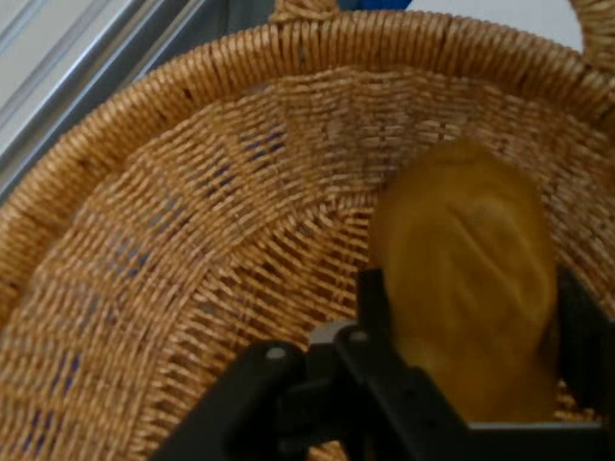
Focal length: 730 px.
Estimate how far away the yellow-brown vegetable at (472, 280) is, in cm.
16.1
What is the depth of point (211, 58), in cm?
25.0
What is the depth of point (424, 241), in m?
0.165
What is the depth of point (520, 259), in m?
0.161
